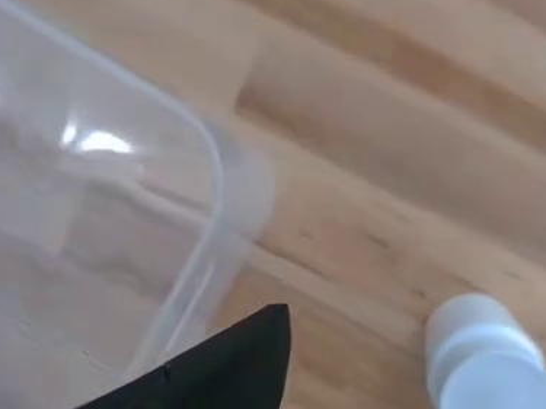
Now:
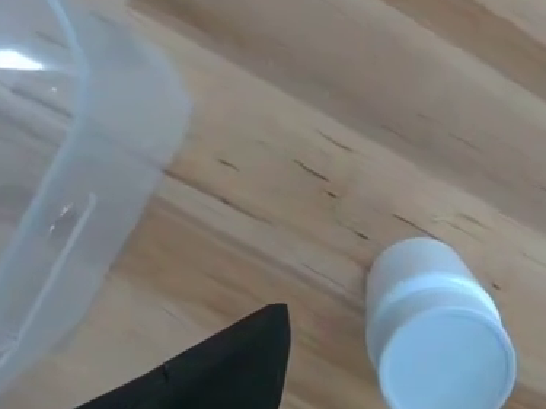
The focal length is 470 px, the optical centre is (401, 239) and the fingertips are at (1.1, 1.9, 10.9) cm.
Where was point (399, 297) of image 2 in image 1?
[453, 344]
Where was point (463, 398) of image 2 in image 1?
out of view
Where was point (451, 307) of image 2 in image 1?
[500, 351]
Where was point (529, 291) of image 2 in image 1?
out of view
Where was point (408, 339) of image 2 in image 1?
[463, 379]
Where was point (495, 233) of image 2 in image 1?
[539, 288]
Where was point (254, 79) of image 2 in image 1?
[328, 165]
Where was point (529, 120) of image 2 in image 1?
out of view
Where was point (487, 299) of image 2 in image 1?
[532, 346]
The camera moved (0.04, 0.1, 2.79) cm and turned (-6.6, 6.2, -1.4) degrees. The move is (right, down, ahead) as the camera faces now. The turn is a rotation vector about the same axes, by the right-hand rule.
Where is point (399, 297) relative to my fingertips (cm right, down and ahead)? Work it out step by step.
Match in image 1: (453, 344)
Lens distortion: small
Without the rotation = (453, 344) rotated by (6.6, -6.2, 1.4) degrees = (400, 288)
Shift in y = 288 - 297 = -9 px, too small to triangulate
Depth by eye: about 12.9 cm
Right of the camera = (x - centre x) * depth / focal length = (399 - 401) * 12.9 / 470 = -0.1 cm
Down from the camera = (y - centre y) * depth / focal length = (297 - 239) * 12.9 / 470 = 1.6 cm
Offset = (right, down, depth) - fingertips = (-0.1, 1.6, 12.9) - (1.1, 1.9, 10.9) = (-1.2, -0.3, 2.0) cm
Between the fingers? no
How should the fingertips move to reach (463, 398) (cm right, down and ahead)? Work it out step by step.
Match in image 1: out of view, so can't triangulate
Depth by eye: about 12.0 cm
Right of the camera = (x - centre x) * depth / focal length = (463 - 401) * 12.0 / 470 = 1.6 cm
Down from the camera = (y - centre y) * depth / focal length = (398 - 239) * 12.0 / 470 = 4.1 cm
Offset = (right, down, depth) - fingertips = (1.6, 4.1, 12.0) - (1.1, 1.9, 10.9) = (0.5, 2.2, 1.1) cm
Between the fingers? no
